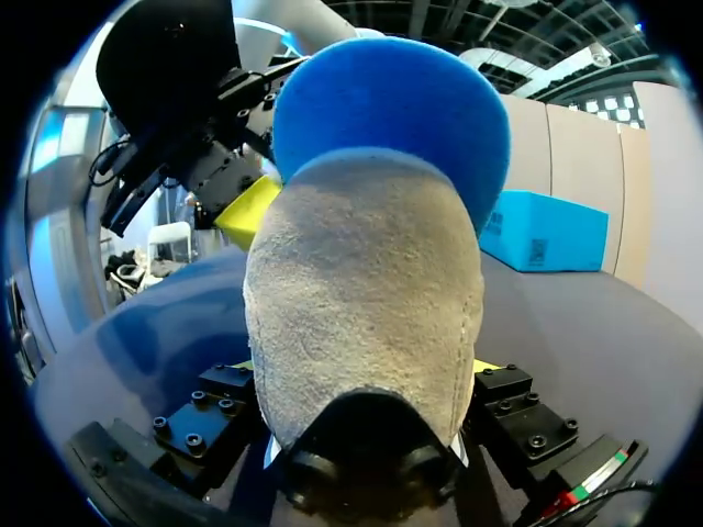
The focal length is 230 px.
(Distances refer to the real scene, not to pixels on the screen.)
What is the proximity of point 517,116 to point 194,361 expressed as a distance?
2.274 m

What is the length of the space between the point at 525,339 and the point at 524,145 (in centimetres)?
199.9

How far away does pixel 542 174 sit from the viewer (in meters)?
1.395

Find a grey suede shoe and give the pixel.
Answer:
[368,318]

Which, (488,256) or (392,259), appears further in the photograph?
(488,256)

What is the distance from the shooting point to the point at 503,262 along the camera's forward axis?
0.396 m

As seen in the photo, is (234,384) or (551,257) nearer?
(234,384)

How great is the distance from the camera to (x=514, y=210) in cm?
34.7

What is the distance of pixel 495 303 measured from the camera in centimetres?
24.0

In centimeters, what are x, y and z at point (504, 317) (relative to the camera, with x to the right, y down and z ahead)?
(14.4, 5.0, 20.8)

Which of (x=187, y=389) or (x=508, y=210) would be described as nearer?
(x=187, y=389)

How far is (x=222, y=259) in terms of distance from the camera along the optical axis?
1.368 ft

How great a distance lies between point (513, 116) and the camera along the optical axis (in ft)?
4.336

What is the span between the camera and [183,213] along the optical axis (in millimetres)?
1491

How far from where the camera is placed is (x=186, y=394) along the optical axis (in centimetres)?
10.3

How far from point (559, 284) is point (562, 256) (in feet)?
0.314

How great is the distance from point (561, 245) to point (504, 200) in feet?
0.481

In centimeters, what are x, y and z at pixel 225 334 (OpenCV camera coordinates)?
(-13.0, 5.9, 17.8)
